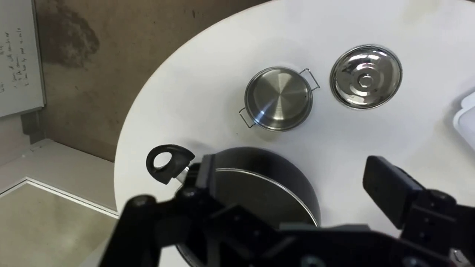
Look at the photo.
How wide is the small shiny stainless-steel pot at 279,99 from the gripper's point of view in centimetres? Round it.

11cm.

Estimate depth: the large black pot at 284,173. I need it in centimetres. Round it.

41cm.

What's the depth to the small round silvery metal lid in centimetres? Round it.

40cm.

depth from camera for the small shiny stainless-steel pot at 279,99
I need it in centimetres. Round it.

44cm.

